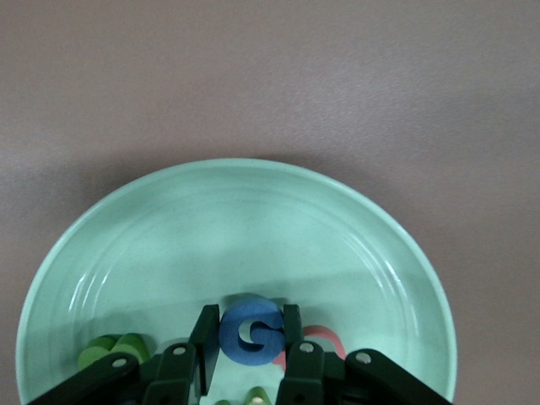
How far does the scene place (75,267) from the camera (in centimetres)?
14.8

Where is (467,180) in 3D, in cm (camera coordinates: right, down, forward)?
(9.7, -1.2, 16.1)

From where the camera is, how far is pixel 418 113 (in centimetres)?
15.6

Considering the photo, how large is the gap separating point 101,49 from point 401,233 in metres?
0.158

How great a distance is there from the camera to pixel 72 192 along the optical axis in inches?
6.28

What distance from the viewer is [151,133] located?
0.156m

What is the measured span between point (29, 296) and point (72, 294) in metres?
0.017

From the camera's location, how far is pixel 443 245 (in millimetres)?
166

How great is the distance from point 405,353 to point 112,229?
0.510ft

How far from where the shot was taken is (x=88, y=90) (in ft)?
0.500

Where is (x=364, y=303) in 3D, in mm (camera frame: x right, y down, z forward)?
(47, 50, 165)

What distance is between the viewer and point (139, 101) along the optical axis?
0.154 meters

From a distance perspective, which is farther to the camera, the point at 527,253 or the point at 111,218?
the point at 527,253

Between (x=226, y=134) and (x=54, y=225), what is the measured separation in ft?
0.321

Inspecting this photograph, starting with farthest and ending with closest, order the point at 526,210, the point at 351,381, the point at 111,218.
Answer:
1. the point at 526,210
2. the point at 111,218
3. the point at 351,381

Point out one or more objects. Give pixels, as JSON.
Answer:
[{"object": "pink letter", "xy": [325, 342]}]

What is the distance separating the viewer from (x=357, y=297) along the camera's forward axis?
16.5 cm

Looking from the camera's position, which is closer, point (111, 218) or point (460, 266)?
point (111, 218)
